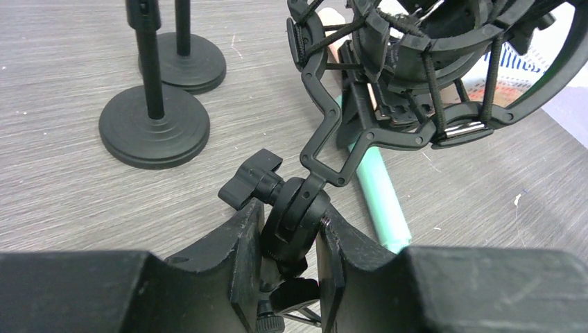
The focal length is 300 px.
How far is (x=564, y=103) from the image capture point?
58.9 cm

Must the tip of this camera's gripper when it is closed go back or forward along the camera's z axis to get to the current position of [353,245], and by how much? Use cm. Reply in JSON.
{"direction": "back", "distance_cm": 6.3}

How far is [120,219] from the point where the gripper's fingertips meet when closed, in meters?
0.20

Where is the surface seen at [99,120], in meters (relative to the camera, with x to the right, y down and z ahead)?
(-0.199, -0.049, 0.304)

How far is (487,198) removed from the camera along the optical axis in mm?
416

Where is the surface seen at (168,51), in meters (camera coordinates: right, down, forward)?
(-0.158, -0.148, 0.376)

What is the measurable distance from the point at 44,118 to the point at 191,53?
0.586 ft

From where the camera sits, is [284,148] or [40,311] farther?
[284,148]

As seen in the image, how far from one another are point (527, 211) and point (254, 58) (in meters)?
0.45

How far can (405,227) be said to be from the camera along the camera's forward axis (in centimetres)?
33.1

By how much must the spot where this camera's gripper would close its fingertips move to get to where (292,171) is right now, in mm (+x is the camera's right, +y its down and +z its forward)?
(1, -15, 202)

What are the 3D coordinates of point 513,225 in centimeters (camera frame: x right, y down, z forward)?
(29.7, 7.6, 40.0)

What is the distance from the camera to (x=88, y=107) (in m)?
0.32

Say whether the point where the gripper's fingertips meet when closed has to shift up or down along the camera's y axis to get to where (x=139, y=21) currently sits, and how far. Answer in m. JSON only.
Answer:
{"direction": "up", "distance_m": 0.128}

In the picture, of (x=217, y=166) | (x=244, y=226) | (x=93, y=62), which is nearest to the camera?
(x=244, y=226)

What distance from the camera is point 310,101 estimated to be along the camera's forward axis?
1.396 ft

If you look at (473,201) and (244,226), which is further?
(473,201)

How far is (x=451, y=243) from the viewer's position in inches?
13.99

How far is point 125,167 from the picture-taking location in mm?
298

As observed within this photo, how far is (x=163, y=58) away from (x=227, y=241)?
0.35 m

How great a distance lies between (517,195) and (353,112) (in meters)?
0.30

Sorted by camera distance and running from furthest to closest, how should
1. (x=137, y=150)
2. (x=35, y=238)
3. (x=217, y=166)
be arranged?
1. (x=217, y=166)
2. (x=137, y=150)
3. (x=35, y=238)

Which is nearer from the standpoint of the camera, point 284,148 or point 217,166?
point 217,166

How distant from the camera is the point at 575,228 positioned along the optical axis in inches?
16.91

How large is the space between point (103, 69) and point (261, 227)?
34.8 cm

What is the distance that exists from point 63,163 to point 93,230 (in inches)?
3.10

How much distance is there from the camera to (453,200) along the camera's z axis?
39.5 centimetres
